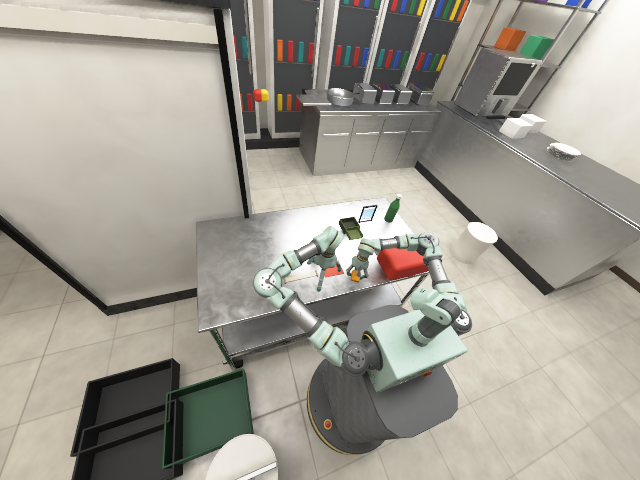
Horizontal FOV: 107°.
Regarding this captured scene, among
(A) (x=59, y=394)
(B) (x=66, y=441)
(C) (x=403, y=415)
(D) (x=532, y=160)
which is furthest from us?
(D) (x=532, y=160)

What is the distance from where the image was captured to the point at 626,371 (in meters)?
2.088

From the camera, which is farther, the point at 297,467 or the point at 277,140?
the point at 277,140

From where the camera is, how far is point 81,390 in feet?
5.054

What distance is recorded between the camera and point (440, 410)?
2.689 feet

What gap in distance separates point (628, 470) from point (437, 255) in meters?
2.246

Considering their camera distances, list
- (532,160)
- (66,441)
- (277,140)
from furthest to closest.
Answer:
(277,140) > (532,160) > (66,441)

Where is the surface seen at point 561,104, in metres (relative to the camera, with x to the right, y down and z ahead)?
(3.144, -1.764, 3.107)

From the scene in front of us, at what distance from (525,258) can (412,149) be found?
2107 mm

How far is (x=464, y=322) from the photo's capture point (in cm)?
86.0

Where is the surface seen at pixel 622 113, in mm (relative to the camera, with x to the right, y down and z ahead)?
(3356, -1403, 2648)

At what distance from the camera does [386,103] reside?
3250mm

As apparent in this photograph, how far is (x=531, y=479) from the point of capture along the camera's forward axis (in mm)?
1526

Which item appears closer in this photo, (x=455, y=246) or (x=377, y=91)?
(x=455, y=246)

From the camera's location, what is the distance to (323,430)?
136.1 centimetres

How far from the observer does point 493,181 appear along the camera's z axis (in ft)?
9.300

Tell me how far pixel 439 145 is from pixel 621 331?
9.255 feet

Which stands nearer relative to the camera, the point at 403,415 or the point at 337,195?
the point at 403,415

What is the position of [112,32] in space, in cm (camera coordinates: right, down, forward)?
(-68.1, -68.1, 78.3)

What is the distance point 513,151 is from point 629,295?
2113 mm

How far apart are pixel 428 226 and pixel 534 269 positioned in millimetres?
1155

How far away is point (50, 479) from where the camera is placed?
1.278m

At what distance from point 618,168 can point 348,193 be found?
3.090m
